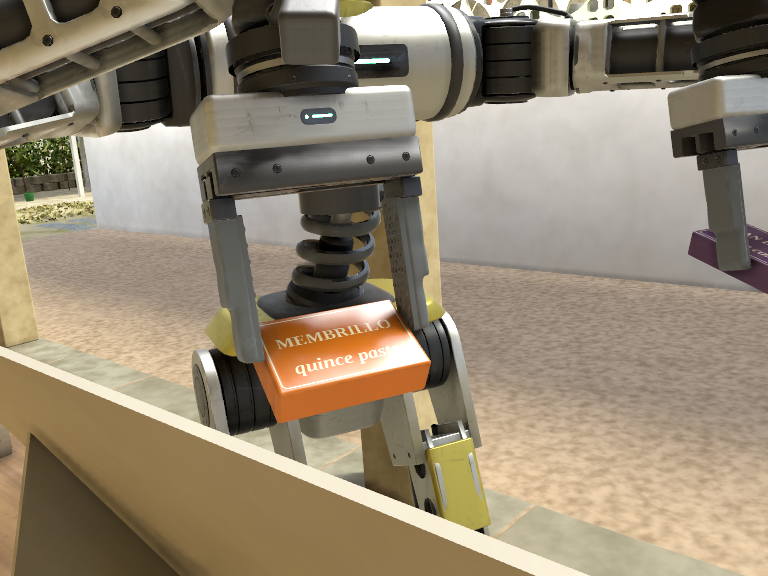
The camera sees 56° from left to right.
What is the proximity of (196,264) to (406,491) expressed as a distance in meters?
4.63

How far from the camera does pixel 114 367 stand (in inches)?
145.05

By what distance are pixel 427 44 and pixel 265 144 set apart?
45.9cm

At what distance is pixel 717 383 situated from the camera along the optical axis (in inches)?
115.68

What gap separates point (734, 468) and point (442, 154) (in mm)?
3678

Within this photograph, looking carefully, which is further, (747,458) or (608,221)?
(608,221)

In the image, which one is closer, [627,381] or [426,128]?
[426,128]

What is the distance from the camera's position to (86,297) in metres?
5.37

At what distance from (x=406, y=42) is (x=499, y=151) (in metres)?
4.56

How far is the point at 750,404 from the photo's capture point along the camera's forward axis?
2719 mm

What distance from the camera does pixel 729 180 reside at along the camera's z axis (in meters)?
0.50

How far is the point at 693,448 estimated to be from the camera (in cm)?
241.0

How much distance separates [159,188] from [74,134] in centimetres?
801.8

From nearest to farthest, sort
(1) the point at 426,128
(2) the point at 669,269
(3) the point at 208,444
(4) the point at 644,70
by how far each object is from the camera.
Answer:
(3) the point at 208,444, (4) the point at 644,70, (1) the point at 426,128, (2) the point at 669,269

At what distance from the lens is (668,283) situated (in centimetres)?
457.3

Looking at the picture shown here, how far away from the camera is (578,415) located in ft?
8.95

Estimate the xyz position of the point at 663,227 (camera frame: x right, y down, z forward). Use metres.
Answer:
(1.732, -0.375, 4.518)

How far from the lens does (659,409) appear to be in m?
2.73

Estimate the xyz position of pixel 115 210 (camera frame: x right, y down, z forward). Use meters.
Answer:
(-3.333, -0.962, 9.051)

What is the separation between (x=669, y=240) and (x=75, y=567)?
4603 millimetres

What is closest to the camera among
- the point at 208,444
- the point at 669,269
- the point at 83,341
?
the point at 208,444

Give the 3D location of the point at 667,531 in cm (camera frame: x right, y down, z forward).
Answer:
(76.2, 65.4, 195.9)

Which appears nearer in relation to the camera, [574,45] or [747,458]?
[574,45]
